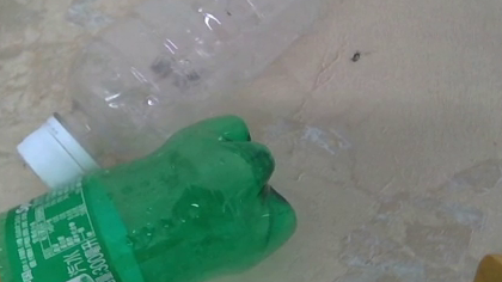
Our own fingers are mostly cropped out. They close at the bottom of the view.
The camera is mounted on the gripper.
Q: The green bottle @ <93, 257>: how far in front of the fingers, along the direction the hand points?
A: Still 1.9 inches.
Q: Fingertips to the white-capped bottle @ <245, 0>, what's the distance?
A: Approximately 5.7 inches.
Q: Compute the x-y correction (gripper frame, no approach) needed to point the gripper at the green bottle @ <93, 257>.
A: It's 1.9 inches left and 1.7 inches down.
